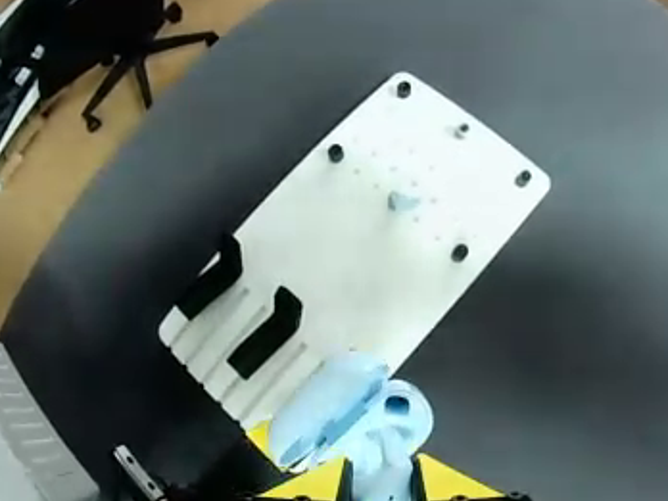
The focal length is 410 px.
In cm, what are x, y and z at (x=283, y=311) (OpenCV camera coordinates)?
(-3.4, 3.9, 26.4)

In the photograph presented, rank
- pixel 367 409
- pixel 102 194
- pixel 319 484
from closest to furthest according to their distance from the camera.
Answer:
pixel 319 484 < pixel 367 409 < pixel 102 194

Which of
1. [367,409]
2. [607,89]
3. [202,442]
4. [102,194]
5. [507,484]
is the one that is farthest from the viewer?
[102,194]

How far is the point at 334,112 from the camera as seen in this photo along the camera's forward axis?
13.07 inches

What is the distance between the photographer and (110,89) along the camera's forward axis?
4.326 feet

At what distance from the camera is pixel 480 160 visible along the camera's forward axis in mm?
296

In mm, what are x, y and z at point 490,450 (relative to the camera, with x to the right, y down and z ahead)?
(109, 141, 248)

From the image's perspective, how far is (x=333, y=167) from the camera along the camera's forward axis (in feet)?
1.024

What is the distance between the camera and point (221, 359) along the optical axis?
28.8cm

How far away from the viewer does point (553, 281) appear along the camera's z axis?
0.887 feet

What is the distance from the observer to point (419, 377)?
0.883ft

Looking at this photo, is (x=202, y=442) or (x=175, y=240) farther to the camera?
(x=175, y=240)

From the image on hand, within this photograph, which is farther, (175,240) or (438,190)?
(175,240)

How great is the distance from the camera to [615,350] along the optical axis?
0.249 meters

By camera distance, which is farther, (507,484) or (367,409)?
(507,484)

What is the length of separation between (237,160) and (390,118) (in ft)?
0.430

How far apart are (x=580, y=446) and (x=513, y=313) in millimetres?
118

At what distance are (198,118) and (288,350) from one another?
9.10 inches

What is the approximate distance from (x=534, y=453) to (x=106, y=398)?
0.359 metres

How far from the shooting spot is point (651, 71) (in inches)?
12.01

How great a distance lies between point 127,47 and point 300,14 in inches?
36.56

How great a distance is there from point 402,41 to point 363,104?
87mm

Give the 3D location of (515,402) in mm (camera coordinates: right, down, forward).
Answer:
(128, 106, 254)
